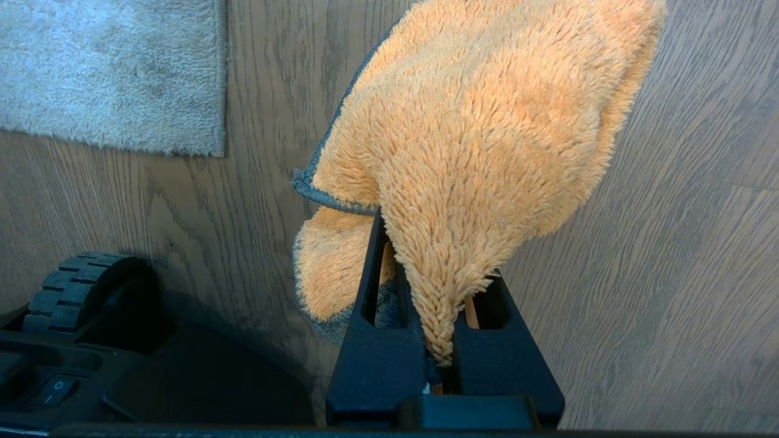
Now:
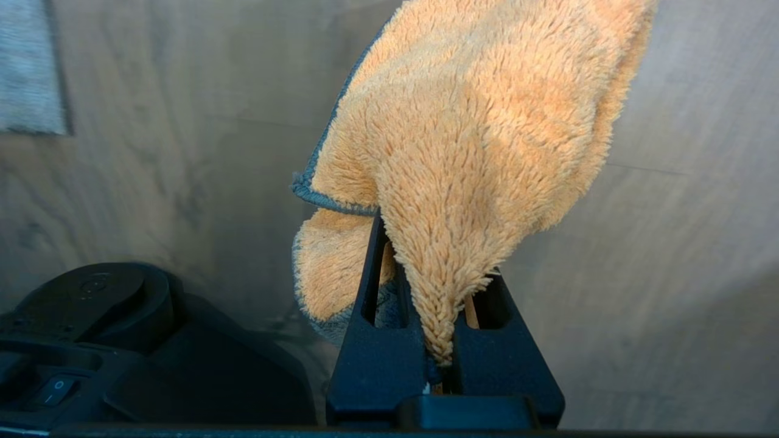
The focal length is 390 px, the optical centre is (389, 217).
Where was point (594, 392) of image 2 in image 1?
[715, 411]
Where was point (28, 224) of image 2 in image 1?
[166, 244]
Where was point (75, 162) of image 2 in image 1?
[224, 183]
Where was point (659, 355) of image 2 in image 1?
out of view
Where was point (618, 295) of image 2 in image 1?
[755, 316]
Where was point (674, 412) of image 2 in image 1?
out of view
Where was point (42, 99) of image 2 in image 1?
[207, 123]
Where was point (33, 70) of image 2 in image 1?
[204, 94]
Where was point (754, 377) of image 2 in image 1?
out of view
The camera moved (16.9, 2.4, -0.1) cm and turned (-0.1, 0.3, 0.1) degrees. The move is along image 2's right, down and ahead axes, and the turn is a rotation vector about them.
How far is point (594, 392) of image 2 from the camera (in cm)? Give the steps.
Same point in image 1: (715, 411)
Lens distortion: too large to triangulate
Depth by eye ≈ 54.8 cm
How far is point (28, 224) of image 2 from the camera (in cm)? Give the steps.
Same point in image 1: (166, 244)
Lens distortion: small
Without the rotation = (166, 244) rotated by (0.1, -0.3, -0.1) degrees = (163, 244)
Disparity in x = 163 - 28 = 135 px
Pixels from centre = 163 - 389 = -226 px
Depth = (focal length * move right - pixels from centre * move ahead) / disparity = (390 * 16.9 - (-226) * (-0.1)) / 135 = (6591 - 22.6) / 135 = 6568.4 / 135 = 48.7 cm
